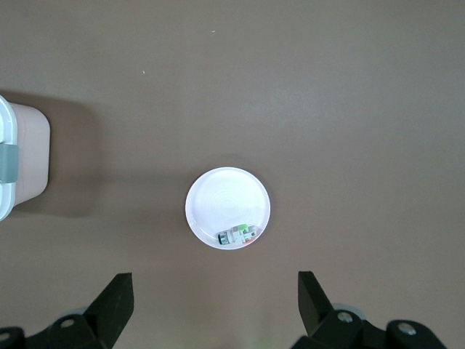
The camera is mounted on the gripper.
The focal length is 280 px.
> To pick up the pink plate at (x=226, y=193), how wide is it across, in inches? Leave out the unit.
7.4
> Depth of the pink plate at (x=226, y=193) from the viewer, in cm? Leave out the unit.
62.0
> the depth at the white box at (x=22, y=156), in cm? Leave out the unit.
50.4
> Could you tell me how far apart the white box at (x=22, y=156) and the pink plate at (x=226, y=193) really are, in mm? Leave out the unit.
392
